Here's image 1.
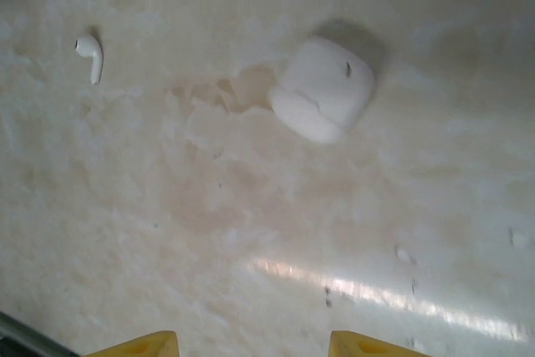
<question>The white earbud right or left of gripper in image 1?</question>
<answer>left</answer>
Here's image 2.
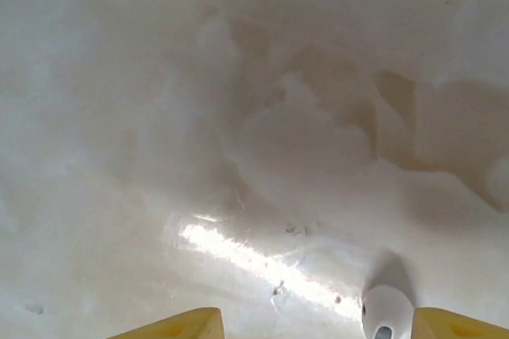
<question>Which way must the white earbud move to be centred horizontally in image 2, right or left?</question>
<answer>left</answer>
